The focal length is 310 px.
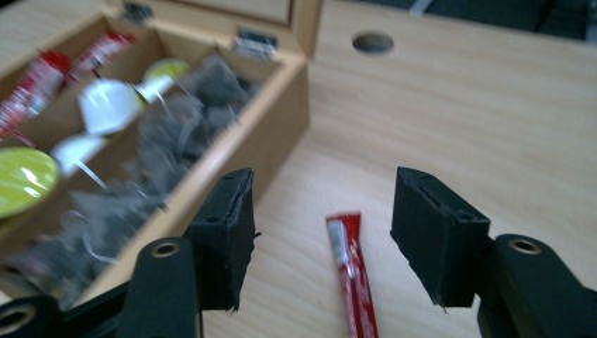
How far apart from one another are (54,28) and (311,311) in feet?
1.693

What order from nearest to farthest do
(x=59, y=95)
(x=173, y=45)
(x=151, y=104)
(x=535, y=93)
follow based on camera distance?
(x=151, y=104), (x=59, y=95), (x=173, y=45), (x=535, y=93)

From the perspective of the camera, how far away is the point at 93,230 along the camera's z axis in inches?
6.68

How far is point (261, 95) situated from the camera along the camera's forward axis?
211mm

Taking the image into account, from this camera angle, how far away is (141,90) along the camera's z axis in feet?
0.788

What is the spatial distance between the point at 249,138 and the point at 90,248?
0.107 m

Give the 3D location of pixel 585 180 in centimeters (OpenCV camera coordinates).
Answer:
(22.6, 1.0, 23.9)

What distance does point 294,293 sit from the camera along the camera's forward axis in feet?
0.671

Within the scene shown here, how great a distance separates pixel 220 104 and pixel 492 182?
22.2 cm

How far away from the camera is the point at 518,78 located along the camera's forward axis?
313mm

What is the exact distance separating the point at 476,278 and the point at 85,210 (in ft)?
0.609

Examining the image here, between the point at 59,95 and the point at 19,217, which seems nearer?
the point at 19,217

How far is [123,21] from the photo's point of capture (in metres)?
0.289

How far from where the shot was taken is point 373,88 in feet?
1.045

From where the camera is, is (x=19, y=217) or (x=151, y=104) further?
(x=151, y=104)

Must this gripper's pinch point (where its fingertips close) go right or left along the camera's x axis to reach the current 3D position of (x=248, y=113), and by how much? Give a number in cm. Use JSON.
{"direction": "left", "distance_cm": 4.1}

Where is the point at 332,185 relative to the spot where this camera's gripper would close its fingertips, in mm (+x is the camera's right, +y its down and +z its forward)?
(20, 7, 140)

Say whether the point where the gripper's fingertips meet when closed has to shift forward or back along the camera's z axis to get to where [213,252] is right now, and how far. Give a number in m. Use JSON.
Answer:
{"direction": "back", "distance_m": 0.043}

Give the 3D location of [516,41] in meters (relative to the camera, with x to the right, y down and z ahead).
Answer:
(0.250, -0.146, 0.349)

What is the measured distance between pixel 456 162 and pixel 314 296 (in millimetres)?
162

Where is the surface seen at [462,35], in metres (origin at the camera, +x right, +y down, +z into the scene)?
(0.197, -0.159, 0.363)

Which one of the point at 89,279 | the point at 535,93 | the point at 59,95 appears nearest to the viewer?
the point at 89,279

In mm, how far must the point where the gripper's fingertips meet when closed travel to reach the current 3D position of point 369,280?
123

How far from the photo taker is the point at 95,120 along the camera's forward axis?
224 mm

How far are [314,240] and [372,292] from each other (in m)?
0.053

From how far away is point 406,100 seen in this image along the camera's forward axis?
0.999 feet
